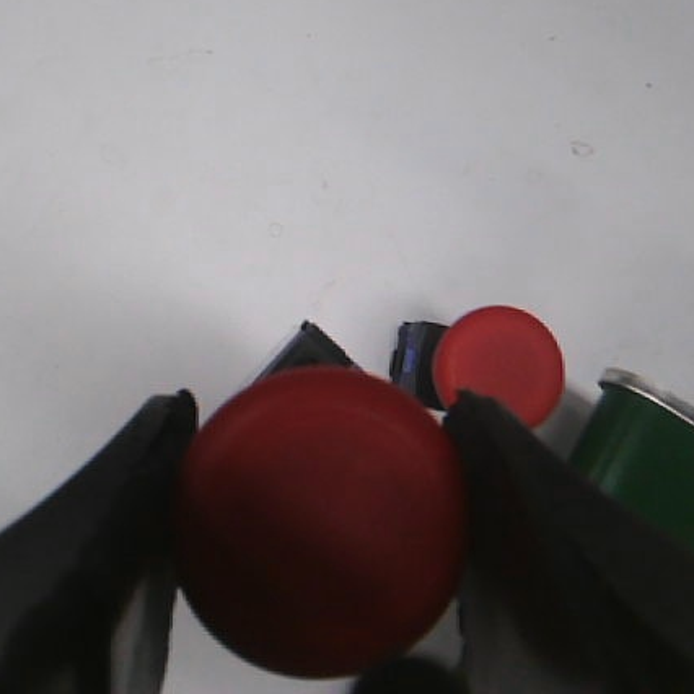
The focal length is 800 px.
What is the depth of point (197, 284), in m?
0.29
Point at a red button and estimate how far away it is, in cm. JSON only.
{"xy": [499, 352], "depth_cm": 22.5}
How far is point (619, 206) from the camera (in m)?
0.32
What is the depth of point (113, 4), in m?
0.30
